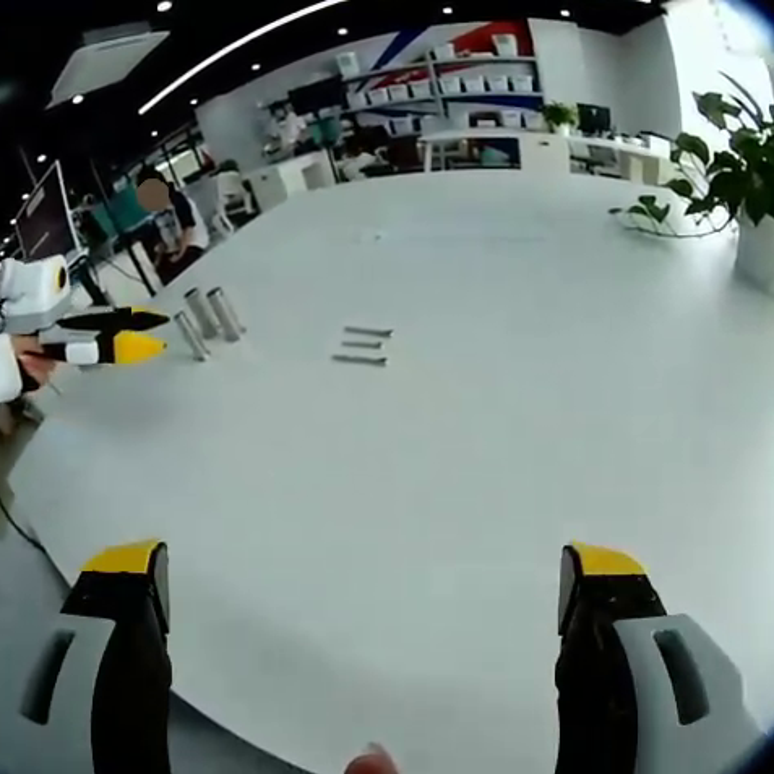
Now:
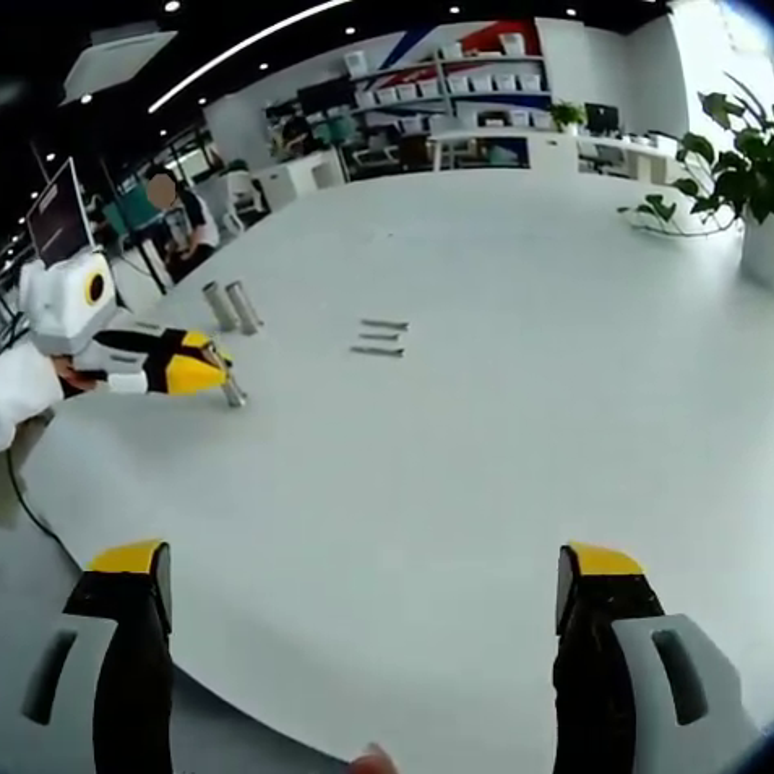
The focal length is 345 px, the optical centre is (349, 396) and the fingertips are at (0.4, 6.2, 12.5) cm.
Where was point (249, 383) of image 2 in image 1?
[234, 391]
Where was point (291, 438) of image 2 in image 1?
[274, 448]
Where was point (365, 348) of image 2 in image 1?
[348, 356]
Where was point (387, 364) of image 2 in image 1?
[371, 372]
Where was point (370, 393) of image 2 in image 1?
[354, 402]
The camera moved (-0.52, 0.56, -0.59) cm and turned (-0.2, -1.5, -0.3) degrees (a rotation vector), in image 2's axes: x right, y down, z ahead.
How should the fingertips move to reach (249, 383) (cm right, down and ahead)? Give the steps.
Match in image 1: (234, 391)
Lens distortion: small
With the camera's turn undone = (234, 391) rotated by (0.2, 1.5, 0.3) degrees = (244, 389)
Parallax in y = 389 - 383 = 6 px, too small to triangulate
Estimated depth ≈ 32.5 cm
Right of the camera ≈ -9.7 cm
Down from the camera ≈ -1.3 cm
From the fingertips = (right, down, depth) - fingertips = (-9.7, -1.3, 32.5) - (0.4, 6.2, 12.5) = (-10.1, -7.5, 20.0) cm
Between the fingers? no
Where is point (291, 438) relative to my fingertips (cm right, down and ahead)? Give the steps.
Match in image 1: (274, 448)
Lens distortion: small
With the camera's turn undone = (274, 448) rotated by (0.2, 1.5, 0.3) degrees = (283, 446)
Parallax in x = 283 - 291 = -8 px, too small to triangulate
Estimated depth ≈ 25.8 cm
Right of the camera = (x - centre x) * depth / focal length = (291 - 349) * 25.8 / 345 = -4.3 cm
Down from the camera = (y - centre y) * depth / focal length = (438 - 396) * 25.8 / 345 = 3.1 cm
From the fingertips = (right, down, depth) - fingertips = (-4.3, 3.1, 25.8) - (0.4, 6.2, 12.5) = (-4.7, -3.1, 13.3) cm
Between the fingers? no
